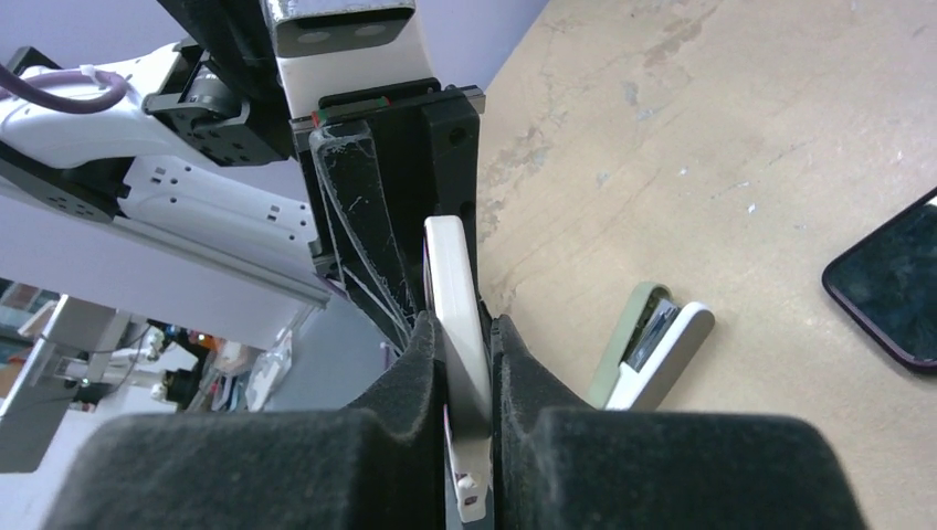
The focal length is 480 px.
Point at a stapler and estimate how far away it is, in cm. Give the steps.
Location: (662, 330)
Endpoints: (611, 337), (682, 371)
Size in pixels = √((682 − 611)² + (371 − 337)²) = 79 px
Actual size ≈ 5.1 cm
Distance from the camera = focal length × actual size / size in pixels = 480 × 5.1 / 79 = 31.0 cm
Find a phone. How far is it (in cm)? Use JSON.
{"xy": [880, 278], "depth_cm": 25.0}
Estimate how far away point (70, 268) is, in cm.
83.2
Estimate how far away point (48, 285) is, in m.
0.867
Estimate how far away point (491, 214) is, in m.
0.581
